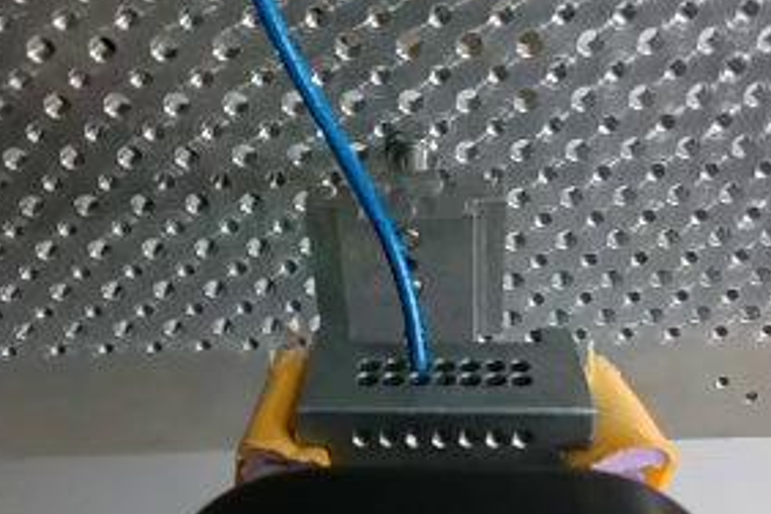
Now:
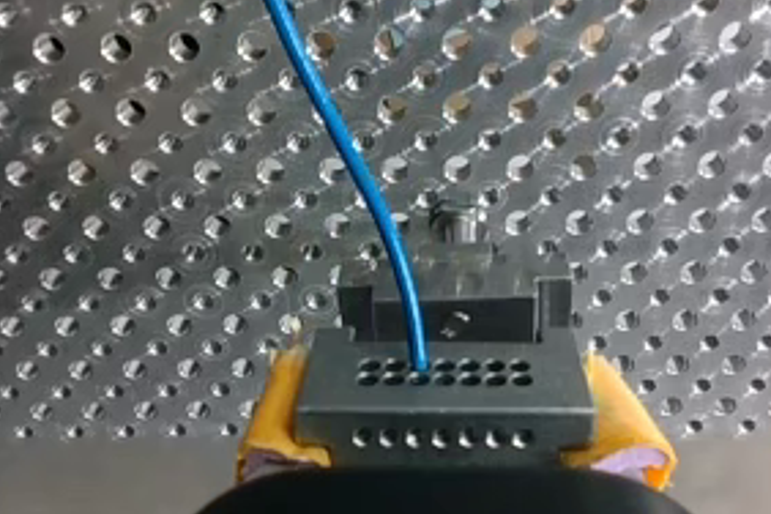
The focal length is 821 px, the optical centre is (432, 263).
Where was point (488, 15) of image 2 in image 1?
out of view
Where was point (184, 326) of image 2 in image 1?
[158, 250]
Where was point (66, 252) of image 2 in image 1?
[45, 181]
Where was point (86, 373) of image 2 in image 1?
[66, 294]
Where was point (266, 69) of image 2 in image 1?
[230, 7]
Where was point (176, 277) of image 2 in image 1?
[149, 204]
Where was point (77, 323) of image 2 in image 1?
[57, 248]
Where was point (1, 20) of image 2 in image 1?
out of view
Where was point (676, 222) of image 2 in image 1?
[609, 150]
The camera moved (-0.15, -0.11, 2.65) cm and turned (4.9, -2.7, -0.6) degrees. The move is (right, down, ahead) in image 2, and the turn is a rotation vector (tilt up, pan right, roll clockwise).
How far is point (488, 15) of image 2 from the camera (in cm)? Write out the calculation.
Same point in image 1: out of view, so can't triangulate
Depth: about 23.8 cm
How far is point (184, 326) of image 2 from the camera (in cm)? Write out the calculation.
Same point in image 1: (158, 250)
Lens distortion: small
With the camera's turn undone = (158, 250) rotated by (-4.9, 2.7, 0.6) degrees = (200, 317)
Parallax in x = 200 - 184 = 16 px
Pixels from centre = 200 - 432 = -232 px
Depth = (focal length * move right - pixels from centre * move ahead) / parallax = (821 * (-0.15) - (-232) * 2.65) / 16 = (-123.15 - (-614.8)) / 16 = 491.65 / 16 = 30.7 cm
